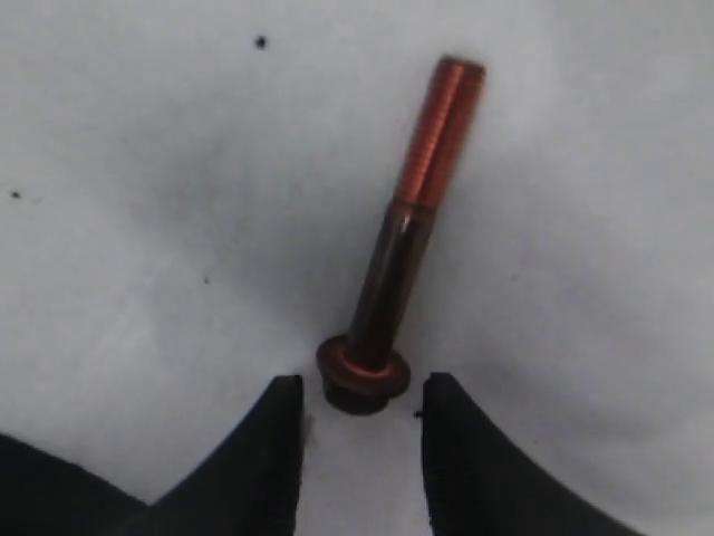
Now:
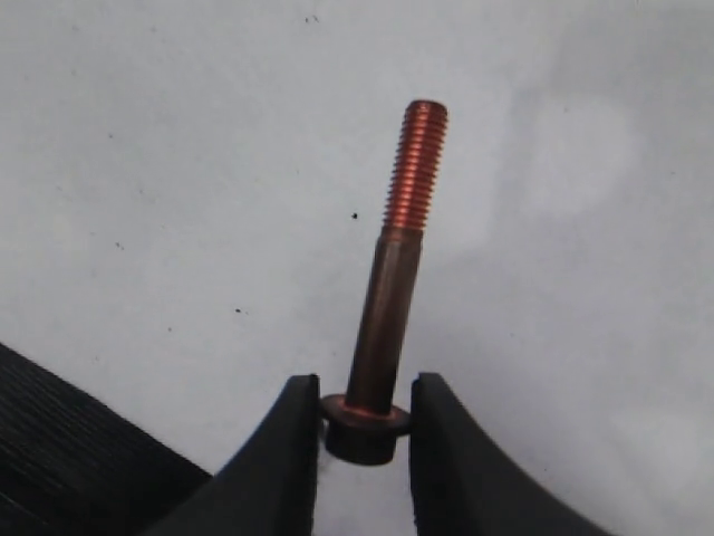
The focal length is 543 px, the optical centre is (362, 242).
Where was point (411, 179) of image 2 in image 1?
moved
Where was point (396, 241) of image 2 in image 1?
moved
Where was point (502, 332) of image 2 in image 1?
[492, 302]
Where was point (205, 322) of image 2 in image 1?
out of view
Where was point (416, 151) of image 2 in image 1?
moved
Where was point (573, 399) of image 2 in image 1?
[565, 393]
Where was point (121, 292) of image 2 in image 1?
out of view
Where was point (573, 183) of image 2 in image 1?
[686, 80]
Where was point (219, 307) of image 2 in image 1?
out of view
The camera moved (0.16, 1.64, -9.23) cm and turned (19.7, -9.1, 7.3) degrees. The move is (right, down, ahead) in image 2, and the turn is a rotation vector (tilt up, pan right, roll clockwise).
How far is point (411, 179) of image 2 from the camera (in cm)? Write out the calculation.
Match in image 1: it moved, so can't triangulate
Depth ~ 9.8 cm
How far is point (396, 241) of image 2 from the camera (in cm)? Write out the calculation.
Match in image 1: it moved, so can't triangulate
Depth ~ 9.8 cm
